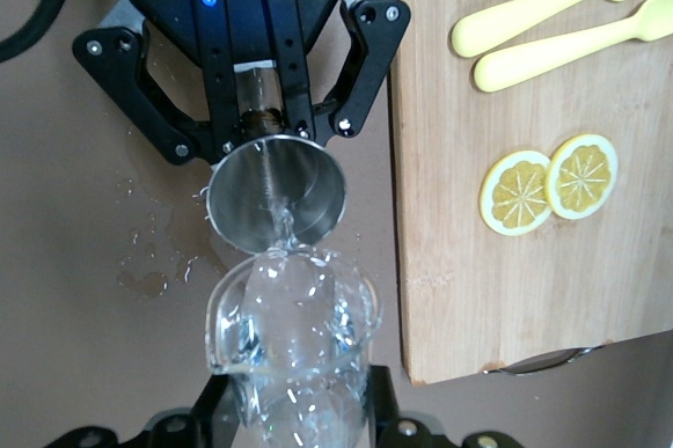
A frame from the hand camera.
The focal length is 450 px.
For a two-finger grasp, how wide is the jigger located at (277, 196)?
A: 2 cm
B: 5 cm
B
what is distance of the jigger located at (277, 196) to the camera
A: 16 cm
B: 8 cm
A
